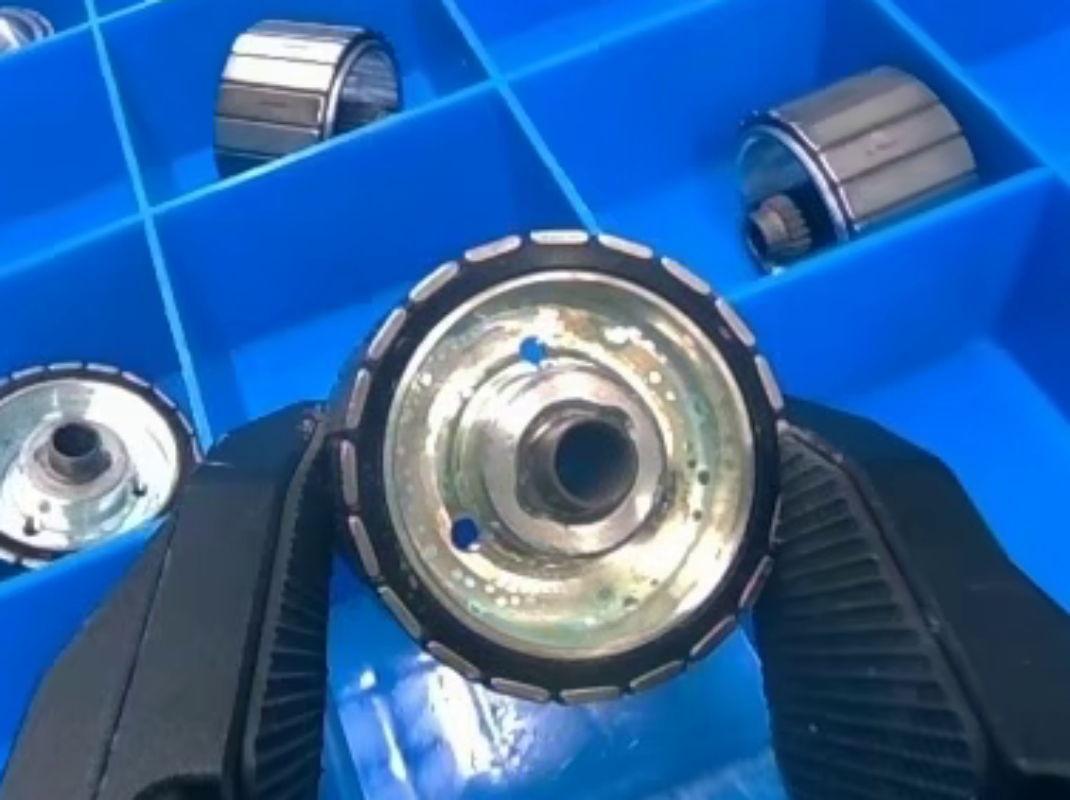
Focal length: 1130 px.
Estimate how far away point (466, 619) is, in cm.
9.1
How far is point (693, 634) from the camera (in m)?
0.089
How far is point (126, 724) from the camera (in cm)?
6.5
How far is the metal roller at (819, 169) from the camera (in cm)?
15.6
